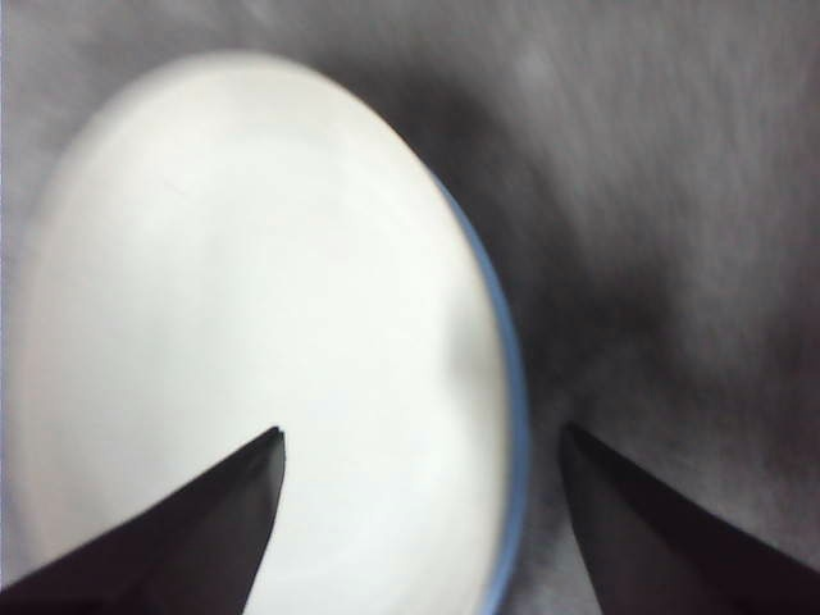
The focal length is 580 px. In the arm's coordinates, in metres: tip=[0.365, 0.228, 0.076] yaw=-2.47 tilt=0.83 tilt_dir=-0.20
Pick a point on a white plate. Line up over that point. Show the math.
White plate: at (258, 322)
Where the gripper would land: (478, 444)
Offset right in the image ≈ -0.089 m
Offset up in the image ≈ 0.041 m
Image right, in the arm's axes = (cos(yaw), sin(yaw)) = (cos(-2.47), sin(-2.47)) = (-0.783, -0.622)
Image up, in the arm's axes = (-sin(yaw), cos(yaw)) = (0.622, -0.783)
Move = offset right × image right + offset up × image up = -0.089 × (-0.783, -0.622) + 0.041 × (0.622, -0.783) = (0.095, 0.023) m
New position = tip + move = (0.365, 0.228) + (0.095, 0.023) = (0.460, 0.251) m
Length of the move = √(0.095² + 0.023²) = 0.098 m
Lined up before moving (within 0.02 m)? 0.098 ≥ 0.02, so no
